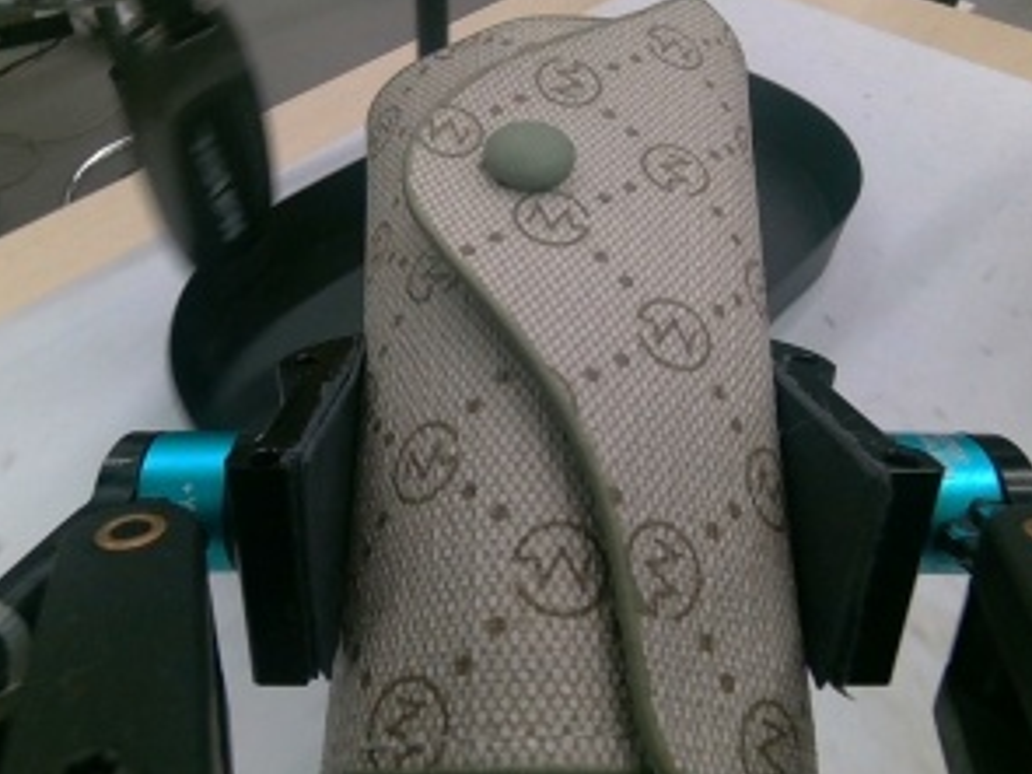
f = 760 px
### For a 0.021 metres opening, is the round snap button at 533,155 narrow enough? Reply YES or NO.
YES

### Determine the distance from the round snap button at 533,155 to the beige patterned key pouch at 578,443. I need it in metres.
0.036

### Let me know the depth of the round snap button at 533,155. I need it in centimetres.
9.2

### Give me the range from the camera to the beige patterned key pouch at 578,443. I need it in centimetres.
7.9

